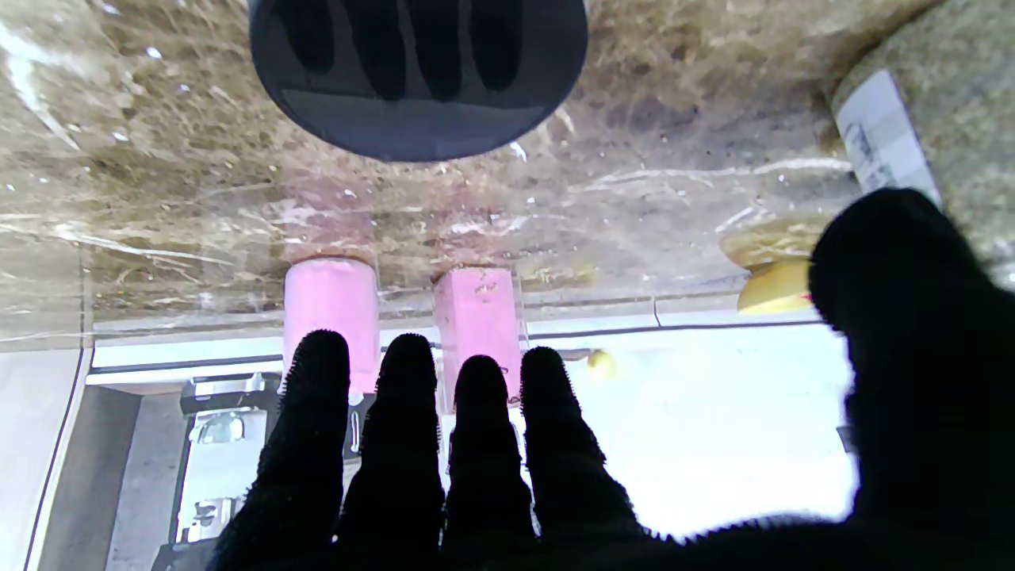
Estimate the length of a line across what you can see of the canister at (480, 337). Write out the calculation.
Actual size ≈ 6.0 cm
Opposite edges: (440, 342), (519, 334)
Size in pixels = √((519 − 440)² + (342 − 334)²) = 79 px
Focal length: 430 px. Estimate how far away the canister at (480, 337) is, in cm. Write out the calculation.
Depth = focal length × actual size / size in pixels = 430 × 6.0 / 79 = 32.7 cm
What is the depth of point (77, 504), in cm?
42.6
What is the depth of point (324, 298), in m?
0.264
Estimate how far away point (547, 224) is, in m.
0.258
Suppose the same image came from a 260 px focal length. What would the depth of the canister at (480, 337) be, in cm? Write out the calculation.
Depth = focal length × actual size / size in pixels = 260 × 6.0 / 79 = 19.7 cm
